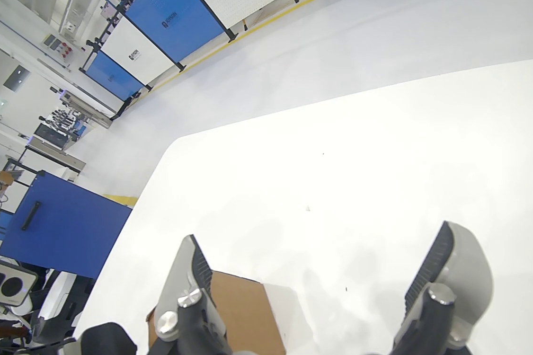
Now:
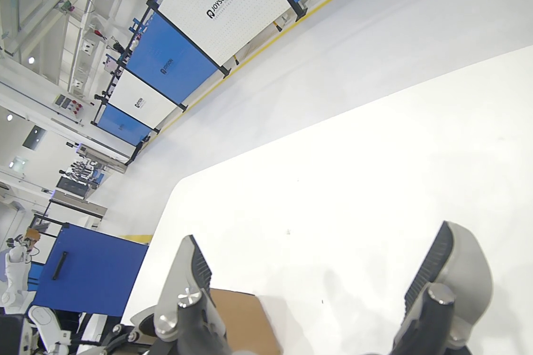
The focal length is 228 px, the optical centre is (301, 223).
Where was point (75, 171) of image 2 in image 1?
[56, 119]
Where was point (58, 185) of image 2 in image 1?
[36, 132]
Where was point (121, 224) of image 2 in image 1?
[99, 182]
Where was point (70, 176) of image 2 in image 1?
[50, 124]
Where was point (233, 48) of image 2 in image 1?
[243, 11]
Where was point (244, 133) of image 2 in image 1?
[244, 104]
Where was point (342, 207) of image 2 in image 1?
[378, 188]
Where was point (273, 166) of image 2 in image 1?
[294, 134]
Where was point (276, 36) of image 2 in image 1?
[291, 7]
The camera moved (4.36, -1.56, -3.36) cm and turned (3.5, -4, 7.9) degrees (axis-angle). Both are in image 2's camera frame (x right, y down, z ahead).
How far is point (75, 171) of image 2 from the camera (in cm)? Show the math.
Match in image 1: (56, 119)
Lens distortion: too large to triangulate
Depth by eye ≈ 426.5 cm
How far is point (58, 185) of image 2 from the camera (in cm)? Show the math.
Match in image 1: (36, 132)
Lens distortion: too large to triangulate
Depth by eye ≈ 409.4 cm
